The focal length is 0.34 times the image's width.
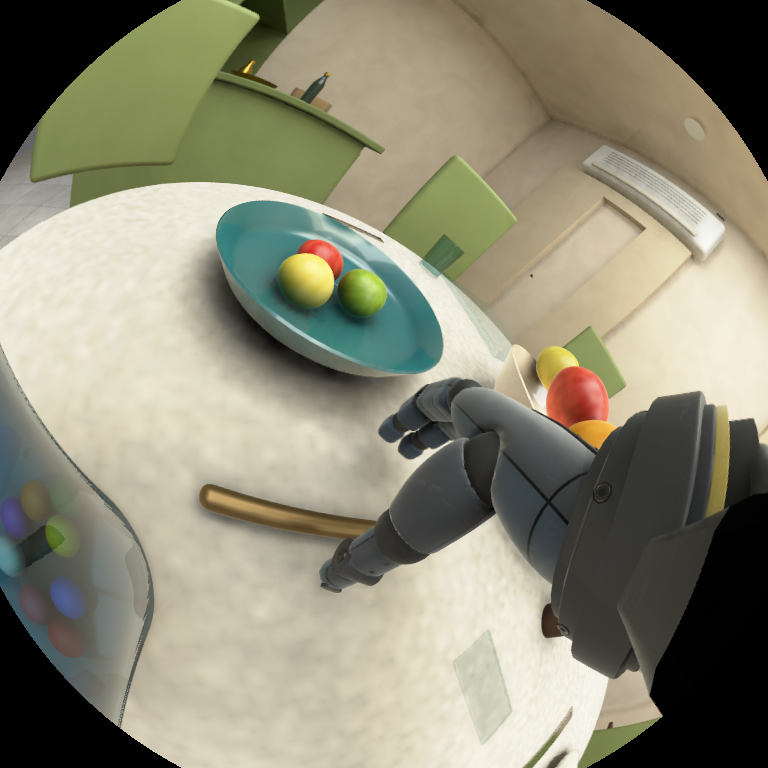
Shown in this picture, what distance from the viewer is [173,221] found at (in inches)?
7.04

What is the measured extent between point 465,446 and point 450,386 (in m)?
0.053

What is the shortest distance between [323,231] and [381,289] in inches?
5.62

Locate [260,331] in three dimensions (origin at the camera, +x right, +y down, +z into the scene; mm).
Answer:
(-98, -42, 190)

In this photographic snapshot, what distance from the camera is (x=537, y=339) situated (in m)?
1.758

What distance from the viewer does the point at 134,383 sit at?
4.04 inches

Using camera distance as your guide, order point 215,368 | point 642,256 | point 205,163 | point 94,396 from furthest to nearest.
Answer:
1. point 642,256
2. point 205,163
3. point 215,368
4. point 94,396

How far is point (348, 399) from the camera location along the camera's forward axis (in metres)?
0.212

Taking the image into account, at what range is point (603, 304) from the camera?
1.353 meters

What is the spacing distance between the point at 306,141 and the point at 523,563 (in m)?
1.577

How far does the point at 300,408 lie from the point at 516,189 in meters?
3.162

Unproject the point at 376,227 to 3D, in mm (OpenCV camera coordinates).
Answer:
(-90, -1883, 2762)

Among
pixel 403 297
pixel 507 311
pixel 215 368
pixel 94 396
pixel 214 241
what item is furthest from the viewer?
pixel 507 311

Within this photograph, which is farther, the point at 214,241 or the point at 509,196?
the point at 509,196

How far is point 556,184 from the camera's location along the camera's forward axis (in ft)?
5.203

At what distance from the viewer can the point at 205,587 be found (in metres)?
0.076

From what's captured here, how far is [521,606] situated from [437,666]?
5.65 inches

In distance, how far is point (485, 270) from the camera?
218.7cm

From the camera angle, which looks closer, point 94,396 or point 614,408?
point 94,396

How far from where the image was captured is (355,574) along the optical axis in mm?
84

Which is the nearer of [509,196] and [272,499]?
[272,499]

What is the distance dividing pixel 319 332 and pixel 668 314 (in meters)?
2.222

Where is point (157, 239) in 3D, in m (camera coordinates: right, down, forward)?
(-0.217, -0.138, 0.156)
